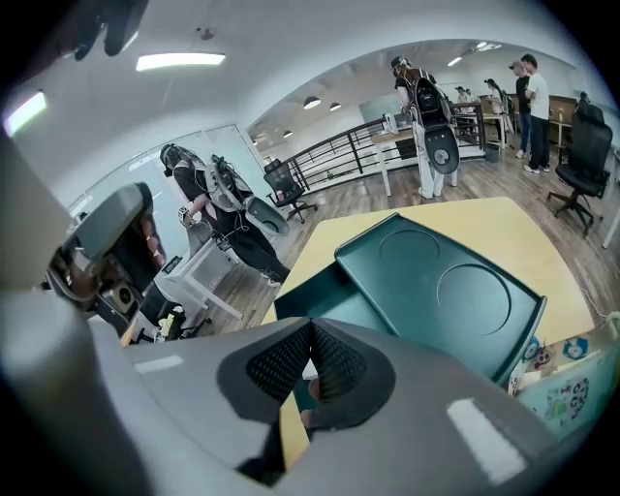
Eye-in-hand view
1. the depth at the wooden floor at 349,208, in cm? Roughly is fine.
198 centimeters or so.
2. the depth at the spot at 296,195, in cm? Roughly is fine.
220 centimeters or so.
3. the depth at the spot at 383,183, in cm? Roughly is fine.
212 centimeters or so.
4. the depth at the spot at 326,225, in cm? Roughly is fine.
47 centimeters or so.
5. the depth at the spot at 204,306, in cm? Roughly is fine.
173 centimeters or so.
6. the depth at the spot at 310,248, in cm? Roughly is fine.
43 centimeters or so.
